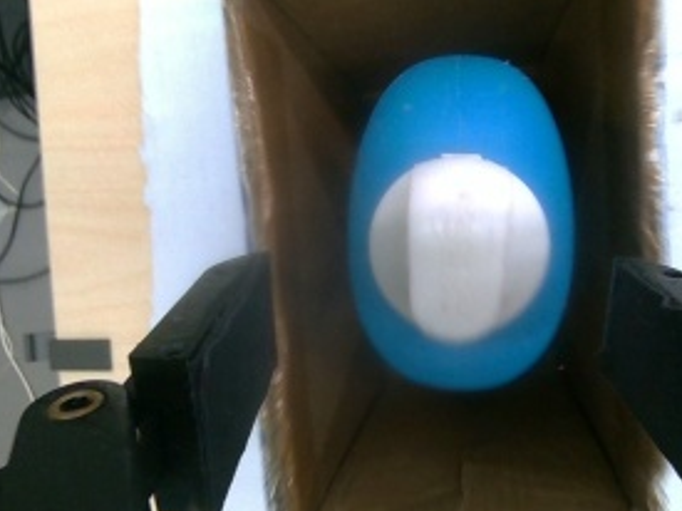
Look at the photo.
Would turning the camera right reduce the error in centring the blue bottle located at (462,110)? yes
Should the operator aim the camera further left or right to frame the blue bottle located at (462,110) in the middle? right
